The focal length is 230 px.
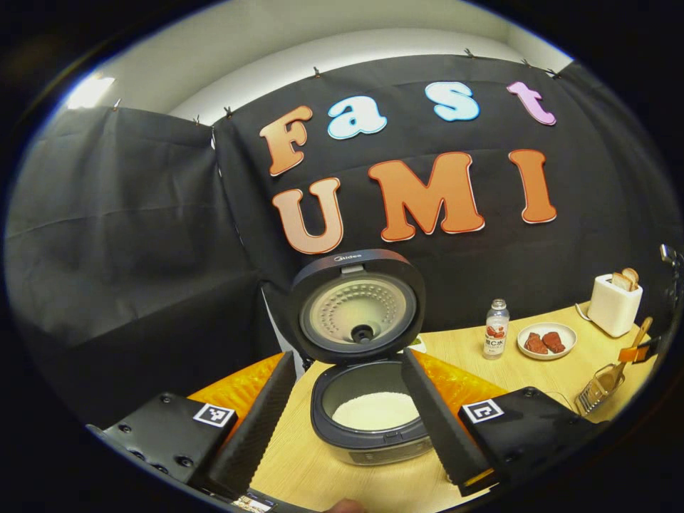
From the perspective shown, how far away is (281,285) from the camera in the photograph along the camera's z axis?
1.08 metres

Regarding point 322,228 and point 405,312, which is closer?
point 405,312

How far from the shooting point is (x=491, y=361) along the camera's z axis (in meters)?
0.48

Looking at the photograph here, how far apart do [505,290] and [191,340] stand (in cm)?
114.6

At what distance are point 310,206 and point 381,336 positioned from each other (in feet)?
2.10

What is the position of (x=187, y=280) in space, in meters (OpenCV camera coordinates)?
(-0.585, 0.101, 0.713)

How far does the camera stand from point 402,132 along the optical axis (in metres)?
0.67

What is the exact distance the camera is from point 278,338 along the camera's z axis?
1.13 meters

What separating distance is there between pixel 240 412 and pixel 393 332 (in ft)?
1.25

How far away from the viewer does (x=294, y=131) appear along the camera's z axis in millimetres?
817

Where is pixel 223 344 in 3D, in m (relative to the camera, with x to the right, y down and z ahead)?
(-0.490, 0.411, 0.785)

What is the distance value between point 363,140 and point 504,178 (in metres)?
0.52

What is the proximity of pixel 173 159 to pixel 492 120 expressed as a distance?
1.30 m

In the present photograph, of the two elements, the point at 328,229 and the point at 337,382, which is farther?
the point at 328,229

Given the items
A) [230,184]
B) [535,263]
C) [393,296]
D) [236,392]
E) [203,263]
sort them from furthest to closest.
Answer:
1. [230,184]
2. [203,263]
3. [535,263]
4. [393,296]
5. [236,392]

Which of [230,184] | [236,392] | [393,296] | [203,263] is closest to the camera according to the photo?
[236,392]

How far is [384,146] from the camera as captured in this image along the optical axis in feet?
2.32

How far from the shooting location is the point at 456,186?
0.64 m

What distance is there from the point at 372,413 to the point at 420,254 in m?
0.58

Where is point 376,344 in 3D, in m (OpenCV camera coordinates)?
(0.068, 0.197, 0.416)

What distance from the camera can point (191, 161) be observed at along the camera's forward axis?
824 mm

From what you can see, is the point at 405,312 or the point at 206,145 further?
the point at 206,145

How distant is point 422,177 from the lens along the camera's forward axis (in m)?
0.68
